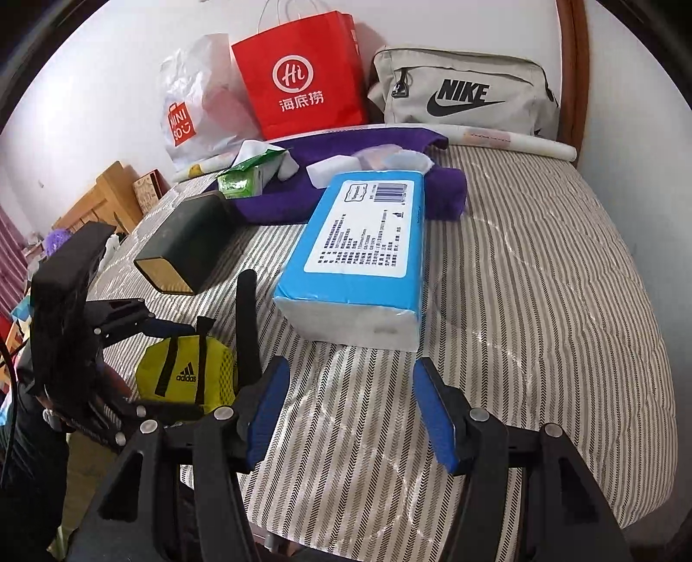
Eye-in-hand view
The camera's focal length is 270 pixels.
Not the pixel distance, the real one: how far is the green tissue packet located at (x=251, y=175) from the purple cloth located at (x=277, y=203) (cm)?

8 centimetres

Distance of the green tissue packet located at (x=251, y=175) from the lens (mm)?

313 millimetres

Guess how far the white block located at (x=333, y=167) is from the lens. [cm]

27 centimetres

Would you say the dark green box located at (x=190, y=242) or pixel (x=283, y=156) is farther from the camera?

pixel (x=283, y=156)

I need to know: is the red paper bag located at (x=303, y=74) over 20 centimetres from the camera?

yes

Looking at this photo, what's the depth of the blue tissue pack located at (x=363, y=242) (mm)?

173 millimetres

